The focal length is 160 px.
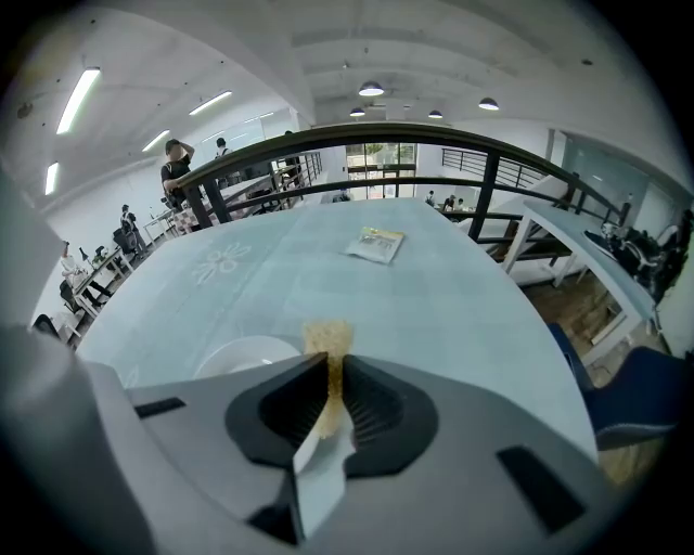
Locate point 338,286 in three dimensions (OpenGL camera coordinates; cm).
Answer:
(0.1, -1.5, -23.5)

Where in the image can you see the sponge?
[326, 332]

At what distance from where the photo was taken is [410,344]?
0.158 m

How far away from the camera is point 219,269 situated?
0.318 meters

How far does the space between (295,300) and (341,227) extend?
22.8 cm

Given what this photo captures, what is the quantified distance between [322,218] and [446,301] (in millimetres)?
366

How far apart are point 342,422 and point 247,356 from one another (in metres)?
0.121

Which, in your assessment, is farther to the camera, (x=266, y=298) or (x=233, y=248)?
(x=233, y=248)

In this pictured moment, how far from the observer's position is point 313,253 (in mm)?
310

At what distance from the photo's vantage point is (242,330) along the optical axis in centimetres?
19.6

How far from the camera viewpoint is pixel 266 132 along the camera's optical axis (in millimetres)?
3256

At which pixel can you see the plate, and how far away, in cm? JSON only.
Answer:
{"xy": [241, 356], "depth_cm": 15.9}

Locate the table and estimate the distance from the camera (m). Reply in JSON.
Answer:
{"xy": [434, 293], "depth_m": 0.202}

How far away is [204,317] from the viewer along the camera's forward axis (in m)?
0.218

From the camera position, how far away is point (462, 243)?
0.918 ft

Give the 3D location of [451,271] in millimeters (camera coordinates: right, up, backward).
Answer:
(179, 7, -227)

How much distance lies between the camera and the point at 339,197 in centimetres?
668.5

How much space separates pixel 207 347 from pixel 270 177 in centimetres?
207.5

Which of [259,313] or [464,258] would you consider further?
[464,258]

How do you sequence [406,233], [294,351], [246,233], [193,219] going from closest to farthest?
[294,351] → [406,233] → [246,233] → [193,219]
